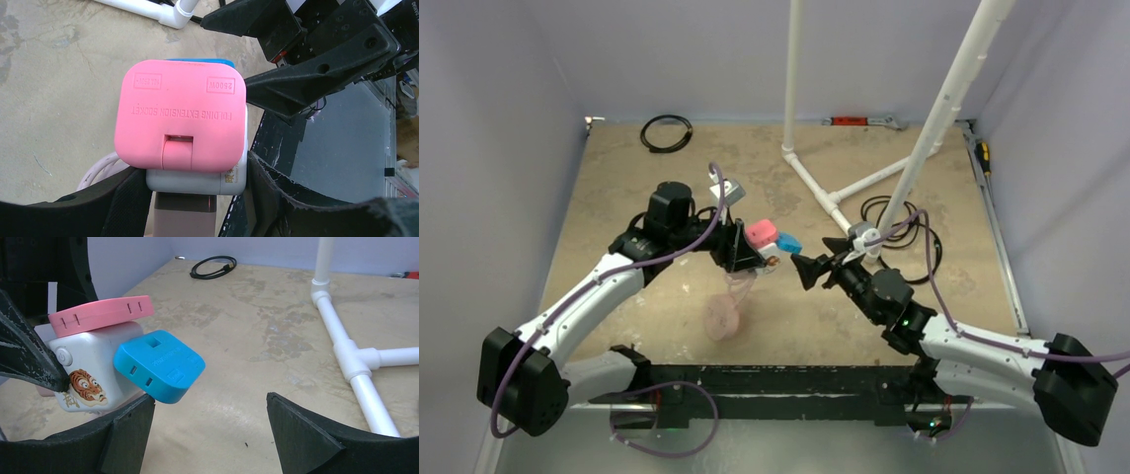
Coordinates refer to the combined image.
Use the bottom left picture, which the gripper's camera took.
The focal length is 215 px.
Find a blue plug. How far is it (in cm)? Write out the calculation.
Position in the image: (158, 365)
Edges: (129, 340), (190, 386)
Span in pixels = √((190 − 129)² + (386 − 340)²) = 76 px
True span ≈ 5.2 cm
Depth = focal length × true span / span in pixels = 215 × 5.2 / 76 = 14.7 cm
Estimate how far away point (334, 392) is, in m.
0.315
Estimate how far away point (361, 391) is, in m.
0.282
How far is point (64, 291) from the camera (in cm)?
19.5
